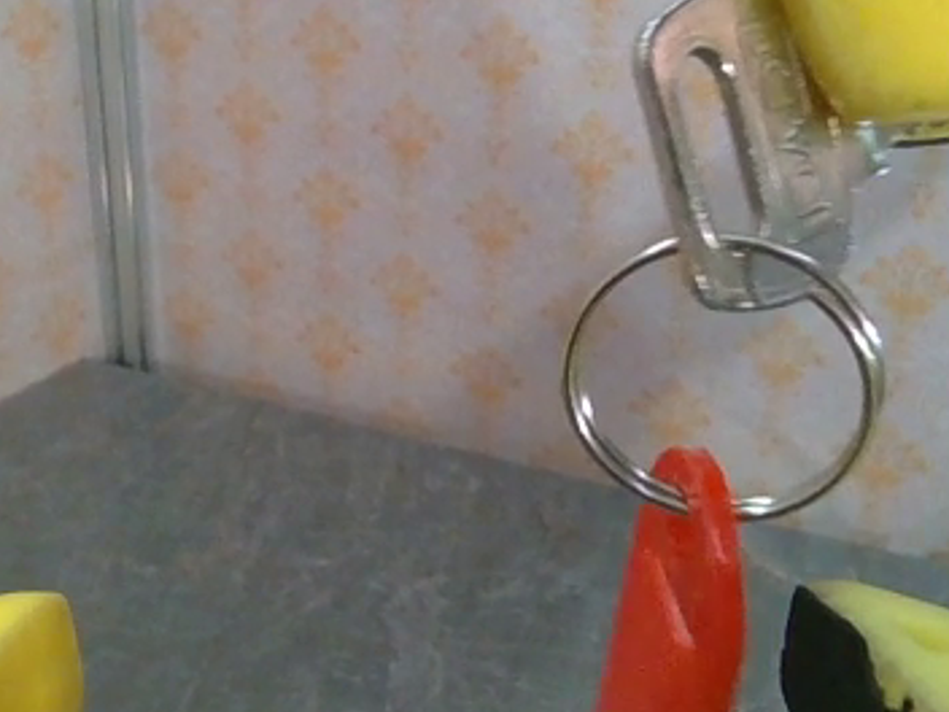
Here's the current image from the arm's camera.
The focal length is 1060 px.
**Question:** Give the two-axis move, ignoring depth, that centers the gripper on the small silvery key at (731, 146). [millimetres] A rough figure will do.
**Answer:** right 23 millimetres; up 44 millimetres

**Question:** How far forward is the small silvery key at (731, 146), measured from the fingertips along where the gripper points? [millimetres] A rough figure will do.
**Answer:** approximately 7 millimetres

